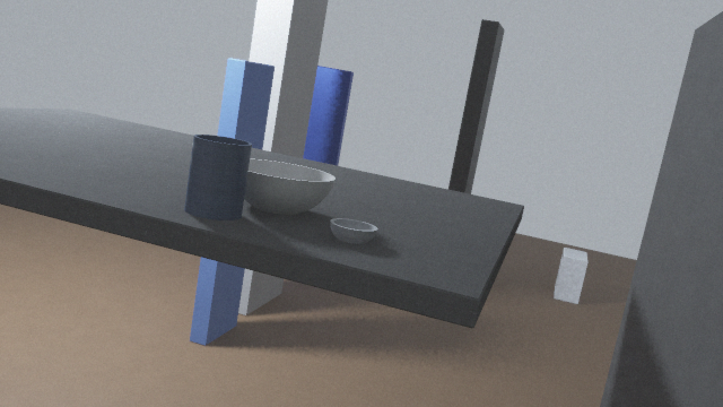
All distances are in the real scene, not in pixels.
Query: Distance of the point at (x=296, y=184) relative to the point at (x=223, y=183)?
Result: 94 mm.
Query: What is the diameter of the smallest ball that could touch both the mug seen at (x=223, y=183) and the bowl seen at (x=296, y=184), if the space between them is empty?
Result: 6 mm.
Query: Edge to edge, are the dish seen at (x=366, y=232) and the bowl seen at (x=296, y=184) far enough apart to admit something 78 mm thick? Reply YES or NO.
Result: NO.
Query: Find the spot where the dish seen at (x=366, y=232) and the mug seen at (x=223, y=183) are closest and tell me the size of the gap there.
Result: 104 mm.
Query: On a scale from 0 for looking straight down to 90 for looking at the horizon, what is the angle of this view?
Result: 80°.
